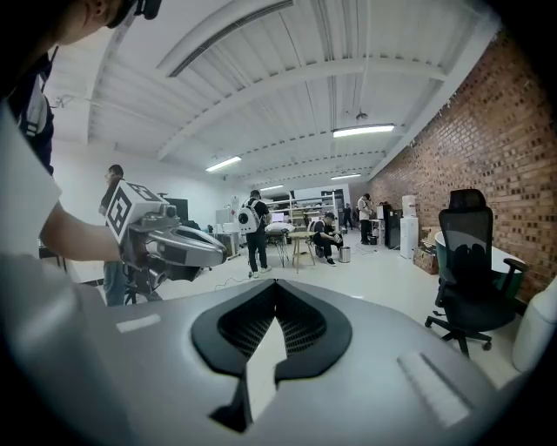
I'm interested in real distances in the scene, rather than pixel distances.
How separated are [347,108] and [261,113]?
1567 mm

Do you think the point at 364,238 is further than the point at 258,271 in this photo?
Yes

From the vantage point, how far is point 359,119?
1.612 meters

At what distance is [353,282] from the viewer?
1677mm

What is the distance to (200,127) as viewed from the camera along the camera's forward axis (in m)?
1.795

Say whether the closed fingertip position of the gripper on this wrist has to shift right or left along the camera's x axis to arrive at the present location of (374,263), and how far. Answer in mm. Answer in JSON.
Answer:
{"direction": "right", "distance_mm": 1916}

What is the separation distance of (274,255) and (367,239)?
9.831 ft

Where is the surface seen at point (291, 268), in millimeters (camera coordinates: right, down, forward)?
(270, 1025, 2564)

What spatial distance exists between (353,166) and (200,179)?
5.669 m

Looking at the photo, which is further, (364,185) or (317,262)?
(364,185)

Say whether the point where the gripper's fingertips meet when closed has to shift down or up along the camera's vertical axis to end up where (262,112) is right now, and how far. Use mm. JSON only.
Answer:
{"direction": "up", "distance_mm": 1941}

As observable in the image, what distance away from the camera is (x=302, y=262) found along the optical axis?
284.6cm

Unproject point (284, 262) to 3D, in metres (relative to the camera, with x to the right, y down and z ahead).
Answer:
(0.147, 1.031, 2.963)

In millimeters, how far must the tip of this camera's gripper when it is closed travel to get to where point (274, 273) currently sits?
2451

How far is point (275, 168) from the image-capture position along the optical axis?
4.762 m

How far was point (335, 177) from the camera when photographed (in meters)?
4.779

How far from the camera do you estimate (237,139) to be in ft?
8.943

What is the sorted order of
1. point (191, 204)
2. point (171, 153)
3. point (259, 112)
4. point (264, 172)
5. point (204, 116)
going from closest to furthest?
point (204, 116) < point (259, 112) < point (171, 153) < point (191, 204) < point (264, 172)

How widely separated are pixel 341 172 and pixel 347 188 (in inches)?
33.45

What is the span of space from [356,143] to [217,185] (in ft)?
15.328

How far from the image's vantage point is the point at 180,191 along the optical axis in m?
3.191

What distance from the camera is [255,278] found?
2.208 metres

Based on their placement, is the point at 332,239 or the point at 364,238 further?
the point at 364,238

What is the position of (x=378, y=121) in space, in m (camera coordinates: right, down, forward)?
(2.101, -2.026, 1.979)

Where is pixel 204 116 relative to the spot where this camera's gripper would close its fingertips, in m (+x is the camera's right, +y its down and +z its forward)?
(-1.217, -1.748, 1.586)

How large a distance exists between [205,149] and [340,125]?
3207 millimetres

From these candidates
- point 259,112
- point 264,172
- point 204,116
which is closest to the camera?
point 204,116
